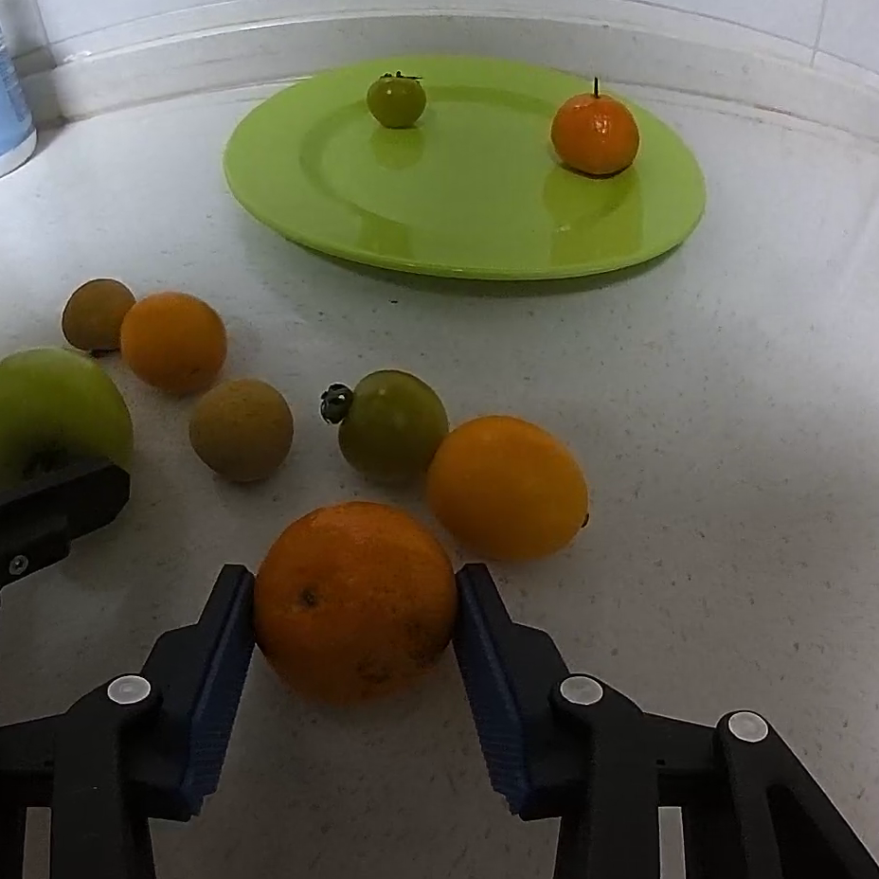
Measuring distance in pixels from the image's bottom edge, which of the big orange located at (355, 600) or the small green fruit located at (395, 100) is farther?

The small green fruit.

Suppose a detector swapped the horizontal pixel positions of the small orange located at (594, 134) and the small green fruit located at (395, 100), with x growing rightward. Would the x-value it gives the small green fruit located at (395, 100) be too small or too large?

Too large.

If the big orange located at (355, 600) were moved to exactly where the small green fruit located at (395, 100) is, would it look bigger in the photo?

No.

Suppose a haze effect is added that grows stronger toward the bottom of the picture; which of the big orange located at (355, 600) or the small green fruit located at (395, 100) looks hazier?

The big orange.

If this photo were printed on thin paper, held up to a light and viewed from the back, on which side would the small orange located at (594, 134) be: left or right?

Left.

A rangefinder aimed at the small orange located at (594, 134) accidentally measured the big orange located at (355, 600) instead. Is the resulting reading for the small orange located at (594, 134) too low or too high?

Too low.

